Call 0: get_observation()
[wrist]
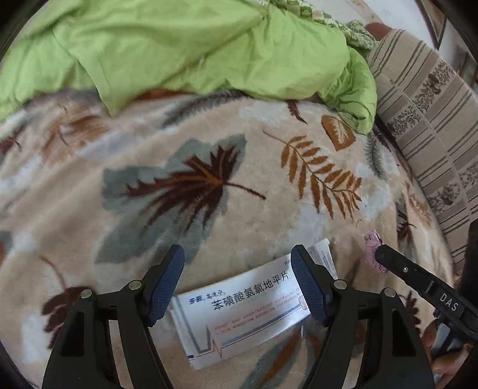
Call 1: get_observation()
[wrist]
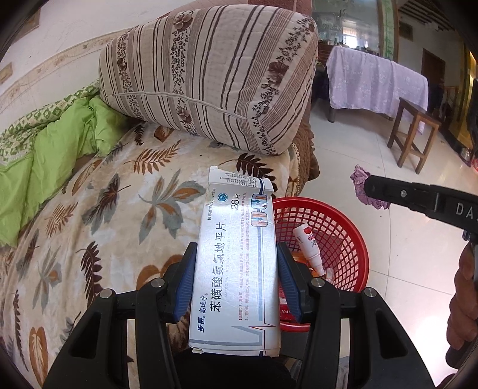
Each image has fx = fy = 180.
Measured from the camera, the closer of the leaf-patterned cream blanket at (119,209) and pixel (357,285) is pixel (357,285).
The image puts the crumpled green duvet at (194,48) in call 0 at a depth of 8.0 inches.
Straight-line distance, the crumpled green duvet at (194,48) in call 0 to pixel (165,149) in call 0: 7.1 inches.
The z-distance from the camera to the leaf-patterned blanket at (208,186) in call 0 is 6.5 inches.
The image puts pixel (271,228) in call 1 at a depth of 4.8 inches.
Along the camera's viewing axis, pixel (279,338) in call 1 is 3.0 inches out.
